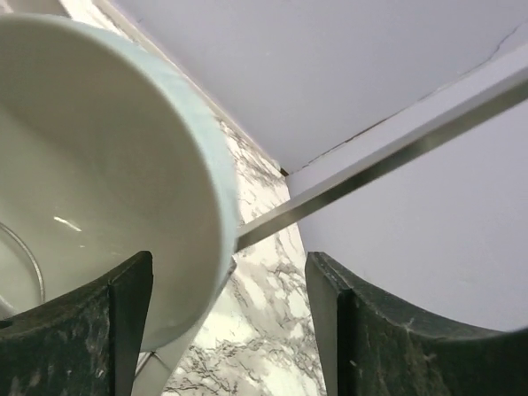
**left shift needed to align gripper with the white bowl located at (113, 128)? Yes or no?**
Yes.

